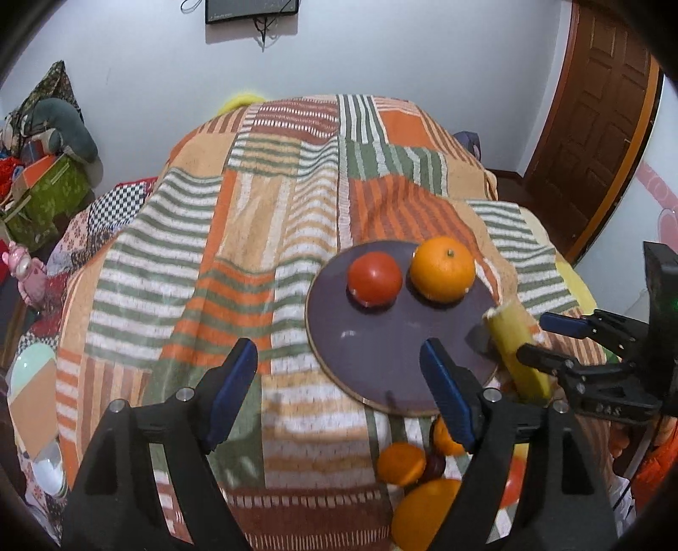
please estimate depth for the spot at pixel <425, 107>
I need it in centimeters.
~120.5 cm
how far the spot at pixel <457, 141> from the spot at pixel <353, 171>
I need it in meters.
~0.366 m
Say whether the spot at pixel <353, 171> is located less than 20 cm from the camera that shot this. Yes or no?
No
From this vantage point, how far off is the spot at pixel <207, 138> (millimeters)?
~377 mm
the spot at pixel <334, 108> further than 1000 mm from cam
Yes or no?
No
